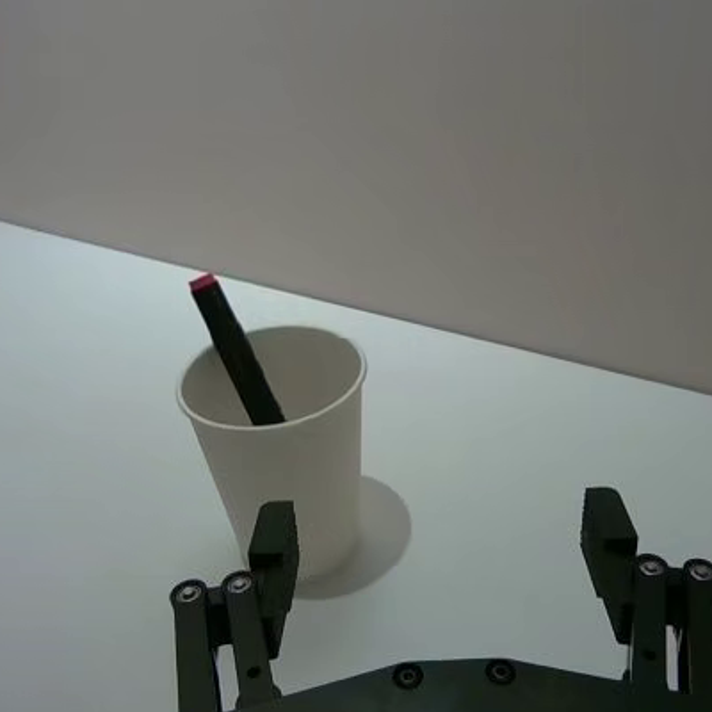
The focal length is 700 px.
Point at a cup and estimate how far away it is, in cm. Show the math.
Position in the image: (305, 460)
Opposite edges: (202, 448), (360, 455)
Apparent size = sqrt((360 - 202)^2 + (455 - 448)^2) = 158 px
Physical size ≈ 7.6 cm
Distance = focal length * physical size / apparent size = 700 * 7.6 / 158 = 33.7 cm
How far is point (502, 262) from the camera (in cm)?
52.3
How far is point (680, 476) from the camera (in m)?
0.427
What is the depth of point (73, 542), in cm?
40.0
